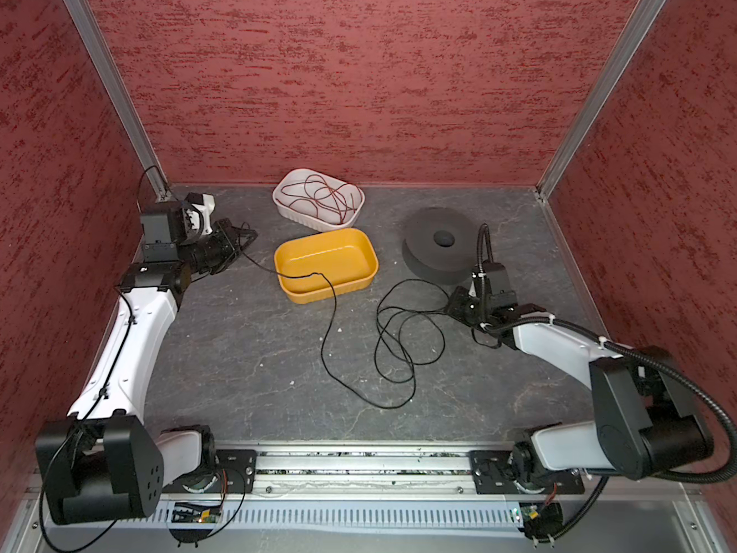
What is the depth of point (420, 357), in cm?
90.5
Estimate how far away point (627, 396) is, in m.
0.447
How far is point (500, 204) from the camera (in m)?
1.207
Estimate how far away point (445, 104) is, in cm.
103.7
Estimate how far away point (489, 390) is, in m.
0.864
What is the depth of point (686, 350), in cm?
77.2
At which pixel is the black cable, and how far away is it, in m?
(367, 403), 0.837 m
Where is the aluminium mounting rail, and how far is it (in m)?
(296, 469), 0.772 m
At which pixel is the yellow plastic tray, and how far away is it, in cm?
(347, 259), 106.8 cm
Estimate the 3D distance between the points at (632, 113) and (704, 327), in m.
0.475
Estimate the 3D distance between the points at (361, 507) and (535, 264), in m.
0.718
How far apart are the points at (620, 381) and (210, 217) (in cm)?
64.1
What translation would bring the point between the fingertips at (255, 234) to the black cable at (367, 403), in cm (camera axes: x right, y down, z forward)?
22.6, 35.2, 3.6
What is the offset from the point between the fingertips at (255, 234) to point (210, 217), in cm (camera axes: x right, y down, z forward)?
-6.6, -3.2, -7.5
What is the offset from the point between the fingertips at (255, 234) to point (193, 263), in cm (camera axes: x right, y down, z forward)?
-7.3, 4.5, -13.7
